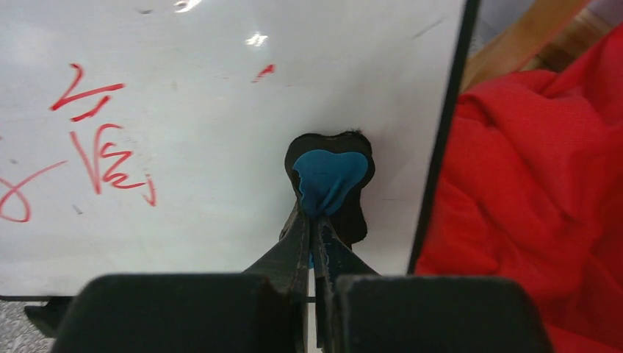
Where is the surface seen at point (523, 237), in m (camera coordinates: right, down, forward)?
(0.119, 0.032, 0.180)

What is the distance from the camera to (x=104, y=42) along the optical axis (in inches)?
4.66

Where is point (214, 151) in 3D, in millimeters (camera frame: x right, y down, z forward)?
(-46, -13, 145)

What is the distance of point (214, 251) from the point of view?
0.183 m

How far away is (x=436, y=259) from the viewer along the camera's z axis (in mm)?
183

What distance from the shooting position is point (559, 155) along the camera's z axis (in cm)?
16.3

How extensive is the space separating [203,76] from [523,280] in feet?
0.648

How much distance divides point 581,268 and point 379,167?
0.153 m

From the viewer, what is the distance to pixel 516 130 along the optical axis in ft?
0.554

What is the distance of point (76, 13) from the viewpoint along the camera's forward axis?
113 millimetres

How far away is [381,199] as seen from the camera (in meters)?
0.159

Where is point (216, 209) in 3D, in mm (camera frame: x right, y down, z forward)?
(-51, 15, 165)

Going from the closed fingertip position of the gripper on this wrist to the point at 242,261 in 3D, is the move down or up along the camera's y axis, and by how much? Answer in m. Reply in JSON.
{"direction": "down", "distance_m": 0.030}

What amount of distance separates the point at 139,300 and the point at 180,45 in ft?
0.363

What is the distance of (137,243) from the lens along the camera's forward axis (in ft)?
0.595

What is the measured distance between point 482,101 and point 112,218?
0.212 meters

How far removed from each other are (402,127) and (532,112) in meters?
0.082

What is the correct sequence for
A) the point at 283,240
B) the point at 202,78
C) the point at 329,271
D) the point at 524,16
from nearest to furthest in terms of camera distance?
the point at 329,271 < the point at 283,240 < the point at 202,78 < the point at 524,16

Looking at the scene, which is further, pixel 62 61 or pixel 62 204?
pixel 62 204

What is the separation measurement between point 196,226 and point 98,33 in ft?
0.322

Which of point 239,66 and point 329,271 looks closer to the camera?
point 329,271

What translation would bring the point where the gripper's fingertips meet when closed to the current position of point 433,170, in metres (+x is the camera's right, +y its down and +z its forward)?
(0.057, -0.022, 0.000)

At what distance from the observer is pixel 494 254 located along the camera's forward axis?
7.24 inches

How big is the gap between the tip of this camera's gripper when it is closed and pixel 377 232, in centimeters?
4.3

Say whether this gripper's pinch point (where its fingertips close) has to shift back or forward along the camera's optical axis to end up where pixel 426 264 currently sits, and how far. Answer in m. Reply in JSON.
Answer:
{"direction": "forward", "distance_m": 0.038}

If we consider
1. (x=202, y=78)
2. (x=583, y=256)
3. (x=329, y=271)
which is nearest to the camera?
(x=329, y=271)

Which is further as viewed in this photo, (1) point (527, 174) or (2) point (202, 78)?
(1) point (527, 174)
